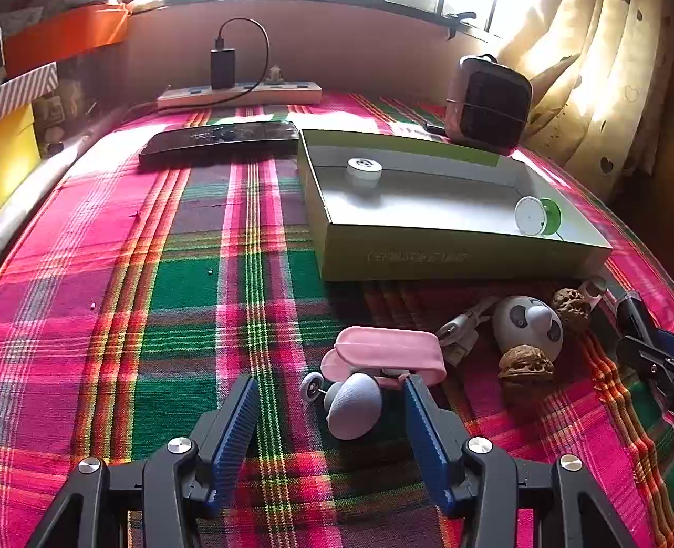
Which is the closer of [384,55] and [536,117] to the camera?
[384,55]

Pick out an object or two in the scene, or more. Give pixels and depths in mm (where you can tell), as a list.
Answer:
- pale blue rounded toy [354, 406]: 102 mm
- power strip [286, 95]: 444 mm
- white cable [462, 325]
- pink strap [390, 356]: 117 mm

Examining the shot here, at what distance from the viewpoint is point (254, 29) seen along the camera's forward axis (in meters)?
0.480

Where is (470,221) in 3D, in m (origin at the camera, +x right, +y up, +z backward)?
(0.107, 0.043, -0.242)

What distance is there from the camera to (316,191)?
0.172 metres

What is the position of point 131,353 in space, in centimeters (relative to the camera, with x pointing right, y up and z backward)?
(-9.5, -3.5, -12.4)

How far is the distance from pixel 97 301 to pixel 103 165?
8.22 inches

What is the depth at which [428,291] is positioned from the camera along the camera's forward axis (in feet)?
0.585

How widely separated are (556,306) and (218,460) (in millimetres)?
184

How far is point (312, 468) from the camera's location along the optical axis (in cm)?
10.2

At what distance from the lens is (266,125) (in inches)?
12.52

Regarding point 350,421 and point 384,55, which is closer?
point 350,421

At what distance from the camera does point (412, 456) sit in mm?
109

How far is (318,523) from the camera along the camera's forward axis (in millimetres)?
86

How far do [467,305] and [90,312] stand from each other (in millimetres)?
210

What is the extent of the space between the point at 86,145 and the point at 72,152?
0.133 feet

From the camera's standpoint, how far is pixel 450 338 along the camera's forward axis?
0.458 feet

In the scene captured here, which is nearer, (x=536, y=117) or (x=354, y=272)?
(x=354, y=272)
